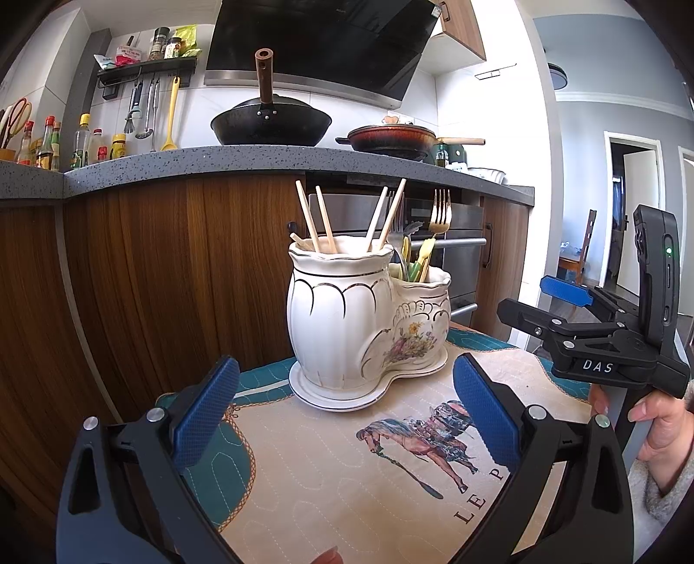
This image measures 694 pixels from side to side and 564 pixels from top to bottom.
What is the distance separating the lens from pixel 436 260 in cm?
69.0

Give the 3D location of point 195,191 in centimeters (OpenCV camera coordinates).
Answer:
(-24.1, -15.2, 36.8)

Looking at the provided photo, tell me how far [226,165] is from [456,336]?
440mm

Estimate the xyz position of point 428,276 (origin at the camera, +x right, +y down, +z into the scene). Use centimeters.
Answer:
(9.5, -1.0, 28.7)

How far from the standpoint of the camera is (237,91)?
0.769 m

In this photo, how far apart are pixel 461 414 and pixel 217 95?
1.152m

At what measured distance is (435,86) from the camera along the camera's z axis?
3.938 feet

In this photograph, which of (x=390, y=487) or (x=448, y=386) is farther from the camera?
(x=448, y=386)

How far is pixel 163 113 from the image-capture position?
0.637m

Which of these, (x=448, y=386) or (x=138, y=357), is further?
(x=138, y=357)

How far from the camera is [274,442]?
7.49 inches

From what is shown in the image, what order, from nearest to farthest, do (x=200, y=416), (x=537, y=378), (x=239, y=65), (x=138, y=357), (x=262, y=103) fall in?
(x=200, y=416) → (x=537, y=378) → (x=138, y=357) → (x=262, y=103) → (x=239, y=65)

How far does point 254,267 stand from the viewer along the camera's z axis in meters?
0.456

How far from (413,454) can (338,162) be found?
0.455 m

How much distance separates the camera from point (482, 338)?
14.16 inches

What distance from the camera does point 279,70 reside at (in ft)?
2.492

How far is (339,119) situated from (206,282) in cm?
95.8
